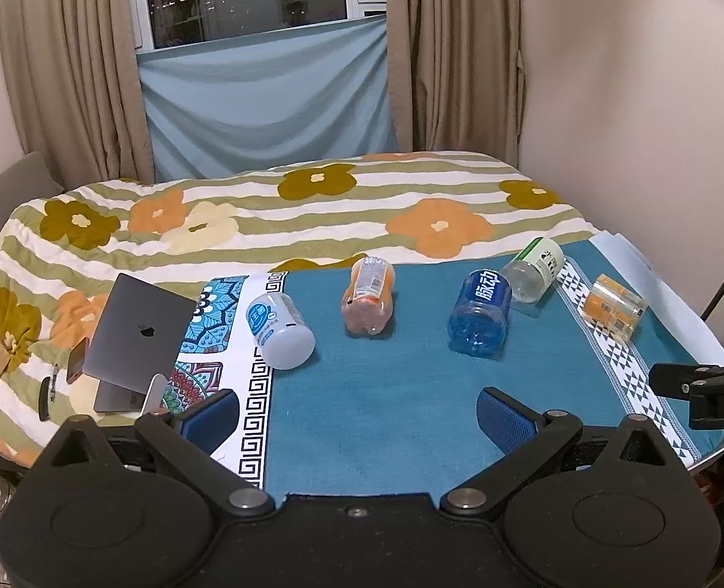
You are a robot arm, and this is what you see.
### Along the viewing direction, how far away is the surface at column 657, row 348, in inches? No need to be exact.
15

### what depth is the surface at column 99, row 49 at
[inches] No need to be exact.
37

### Which one is closer up, the surface at column 75, row 178 or the surface at column 534, row 550?
surface at column 534, row 550

### In this photo, does the surface at column 193, row 332 lie less than 30 inches from the point the shot was taken from?
Yes.

### which of the surface at column 466, row 114 and the surface at column 227, row 260 does the camera see from farther away
surface at column 466, row 114

### Tell me how far it is between the surface at column 193, row 332 and the surface at column 534, row 550. [inches] No need to be exact.
19

### Please compute the straight-line distance between the surface at column 99, row 49 and the surface at column 75, row 178. [inches] No need to be exact.
23

